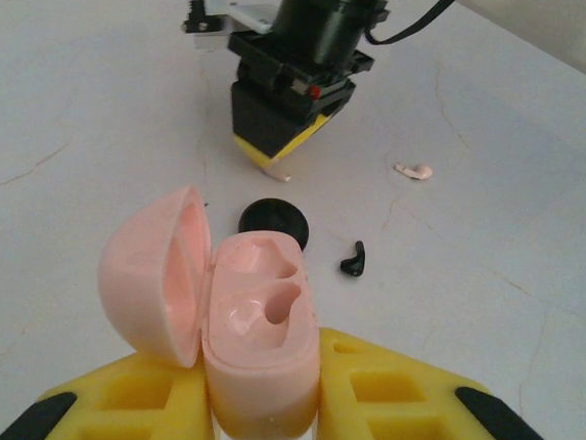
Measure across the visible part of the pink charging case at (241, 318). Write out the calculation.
Real size ≈ 4.5 cm
Edge pixels: (132, 218), (317, 388)
Size in the image = sqrt((317 - 132)^2 + (388 - 218)^2) = 251 px
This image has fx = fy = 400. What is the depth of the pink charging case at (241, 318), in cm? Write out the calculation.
Depth = focal length * real size / size in the image = 400 * 4.5 / 251 = 7.2 cm
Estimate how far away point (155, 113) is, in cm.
34.8
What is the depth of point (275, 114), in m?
0.265
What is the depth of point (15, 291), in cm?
23.4
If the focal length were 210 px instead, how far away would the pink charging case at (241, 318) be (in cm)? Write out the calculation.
Depth = focal length * real size / size in the image = 210 * 4.5 / 251 = 3.8 cm
